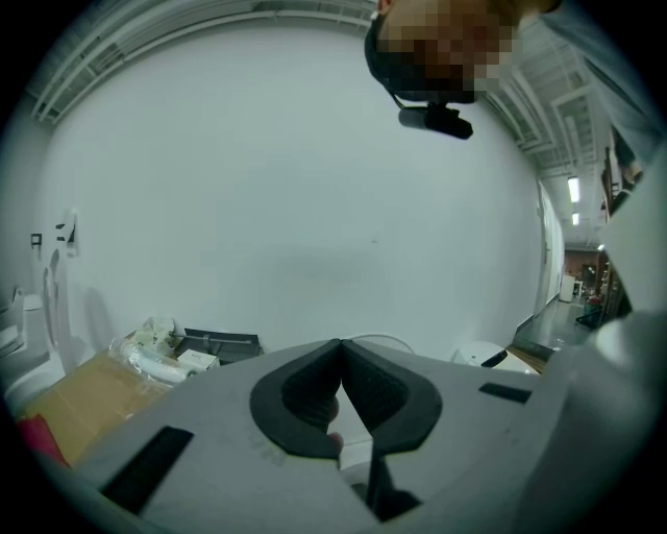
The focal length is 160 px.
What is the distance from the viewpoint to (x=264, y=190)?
452 mm

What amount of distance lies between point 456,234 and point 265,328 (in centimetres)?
90.5

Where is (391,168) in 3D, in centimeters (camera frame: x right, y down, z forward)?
(22.2, -38.6, 54.3)

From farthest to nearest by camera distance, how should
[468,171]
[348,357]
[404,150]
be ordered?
[468,171]
[404,150]
[348,357]

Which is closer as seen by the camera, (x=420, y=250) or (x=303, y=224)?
(x=303, y=224)

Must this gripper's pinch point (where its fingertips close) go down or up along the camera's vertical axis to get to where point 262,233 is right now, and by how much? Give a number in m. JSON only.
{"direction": "up", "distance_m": 0.157}

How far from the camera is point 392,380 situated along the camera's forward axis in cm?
6.3

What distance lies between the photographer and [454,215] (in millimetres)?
628

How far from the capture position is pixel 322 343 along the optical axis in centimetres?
10.2

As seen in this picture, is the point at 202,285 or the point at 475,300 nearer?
the point at 202,285

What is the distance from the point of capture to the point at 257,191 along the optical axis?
44.8cm

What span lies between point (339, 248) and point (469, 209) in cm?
74.7

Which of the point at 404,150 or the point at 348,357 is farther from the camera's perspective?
the point at 404,150

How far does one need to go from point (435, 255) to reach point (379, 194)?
0.349 metres

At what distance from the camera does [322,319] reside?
52.0 cm

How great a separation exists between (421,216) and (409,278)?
0.864ft

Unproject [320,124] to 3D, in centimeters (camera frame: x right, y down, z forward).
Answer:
(-5.5, -53.3, 47.3)

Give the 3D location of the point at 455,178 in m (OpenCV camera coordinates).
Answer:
(0.616, -0.446, 0.624)

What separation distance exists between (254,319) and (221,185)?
0.460 m

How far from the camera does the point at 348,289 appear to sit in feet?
1.750

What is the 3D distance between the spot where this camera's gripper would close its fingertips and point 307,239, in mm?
419

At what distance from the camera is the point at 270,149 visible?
444mm

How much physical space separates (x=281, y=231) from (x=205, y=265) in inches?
10.91

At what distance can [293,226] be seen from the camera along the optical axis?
481mm

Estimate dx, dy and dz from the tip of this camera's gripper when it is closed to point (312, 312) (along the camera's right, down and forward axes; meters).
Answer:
(-0.084, 0.101, 0.401)

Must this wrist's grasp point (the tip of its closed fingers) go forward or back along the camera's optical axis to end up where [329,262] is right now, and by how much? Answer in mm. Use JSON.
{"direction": "forward", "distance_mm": 404}

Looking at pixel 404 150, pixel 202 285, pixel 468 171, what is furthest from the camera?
pixel 468 171
